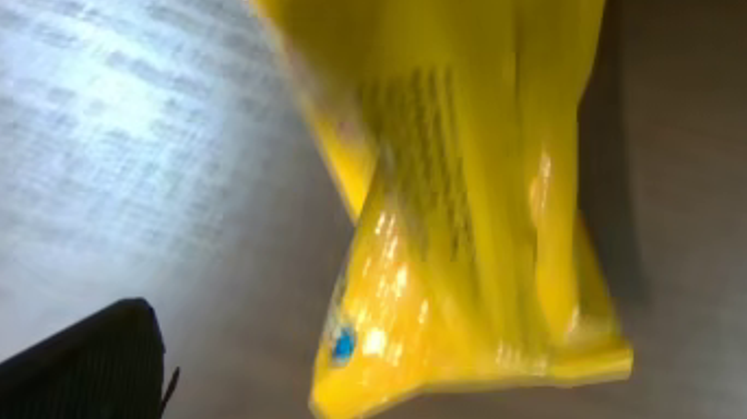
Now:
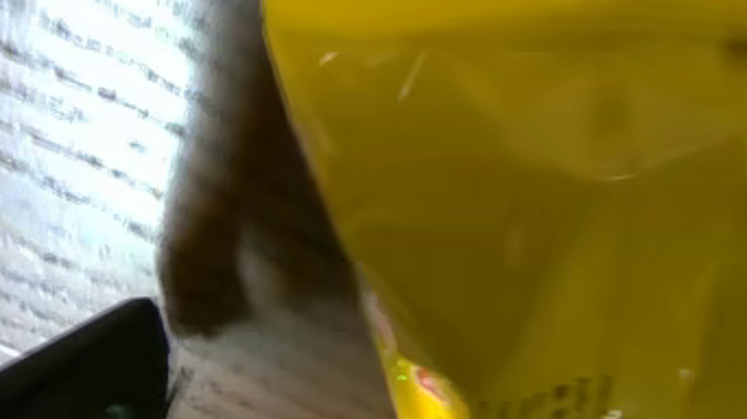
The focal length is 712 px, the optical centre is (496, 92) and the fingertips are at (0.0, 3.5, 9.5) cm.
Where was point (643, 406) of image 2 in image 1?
[478, 84]
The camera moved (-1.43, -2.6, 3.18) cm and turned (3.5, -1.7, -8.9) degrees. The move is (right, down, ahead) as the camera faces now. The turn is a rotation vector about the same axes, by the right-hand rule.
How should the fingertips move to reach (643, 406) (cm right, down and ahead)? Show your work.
In image 1: (478, 84)
Lens distortion: small
Without the rotation = (478, 84) rotated by (-3.5, 1.7, 8.9) degrees = (497, 126)
Shift in y = 126 - 406 = -280 px
Pixels from centre = 126 - 92 = 34 px
Depth = (focal length * move down - pixels from centre * move ahead) / shift = (712 * (-2.6) - 34 * 3.18) / (-280) = (-1851.2 - 108.12) / (-280) = -1959.32 / (-280) = 7.0 cm
Right of the camera = (x - centre x) * depth / focal length = (643 - 496) * 7.0 / 712 = 1.4 cm
Down from the camera = (y - centre y) * depth / focal length = (406 - 92) * 7.0 / 712 = 3.1 cm
From the fingertips = (right, down, depth) - fingertips = (1.4, 3.1, 7.0) - (0.0, 3.5, 9.5) = (1.4, -0.4, -2.5) cm
Would the fingertips close on that exact spot? maybe
